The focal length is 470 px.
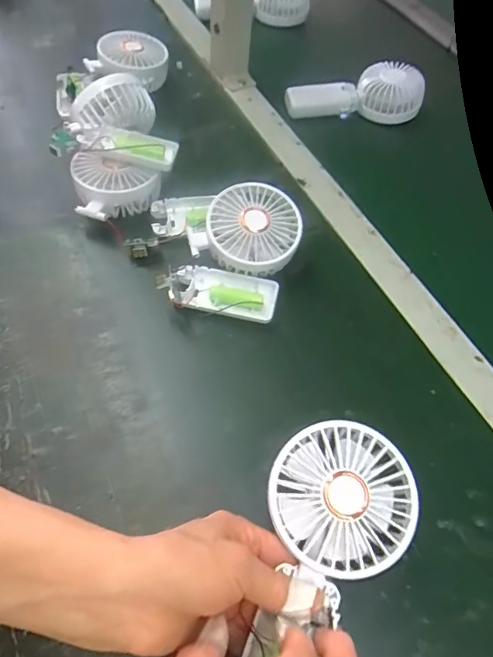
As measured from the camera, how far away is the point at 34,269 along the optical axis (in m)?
0.446

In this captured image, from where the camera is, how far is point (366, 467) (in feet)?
0.921

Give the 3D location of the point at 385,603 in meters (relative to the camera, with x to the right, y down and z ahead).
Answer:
(0.090, 0.179, 0.303)

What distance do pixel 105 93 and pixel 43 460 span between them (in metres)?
0.365

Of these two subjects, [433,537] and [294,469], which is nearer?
[294,469]

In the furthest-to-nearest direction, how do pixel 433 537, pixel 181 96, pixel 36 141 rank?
pixel 181 96 → pixel 36 141 → pixel 433 537

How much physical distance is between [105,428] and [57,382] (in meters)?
0.059

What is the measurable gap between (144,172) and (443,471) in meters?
0.379

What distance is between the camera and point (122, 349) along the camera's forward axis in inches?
15.74

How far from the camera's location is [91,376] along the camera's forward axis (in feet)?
1.258

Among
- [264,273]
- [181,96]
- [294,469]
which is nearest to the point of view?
[294,469]

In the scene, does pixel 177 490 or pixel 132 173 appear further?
pixel 132 173

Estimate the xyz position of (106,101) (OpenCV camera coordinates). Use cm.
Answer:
(-14.4, -23.3, 48.0)

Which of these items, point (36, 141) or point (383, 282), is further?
point (36, 141)

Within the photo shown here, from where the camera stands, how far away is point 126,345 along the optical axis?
0.404 m

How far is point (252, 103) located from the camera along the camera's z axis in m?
0.621

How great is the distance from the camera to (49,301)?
16.64 inches

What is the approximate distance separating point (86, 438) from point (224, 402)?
4.26 inches

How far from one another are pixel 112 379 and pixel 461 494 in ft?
0.933

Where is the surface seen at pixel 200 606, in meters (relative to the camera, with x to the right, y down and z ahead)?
(-0.023, 0.137, 0.230)

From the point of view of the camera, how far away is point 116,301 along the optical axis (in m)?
0.428

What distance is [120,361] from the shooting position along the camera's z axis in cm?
39.4

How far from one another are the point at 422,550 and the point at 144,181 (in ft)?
1.311
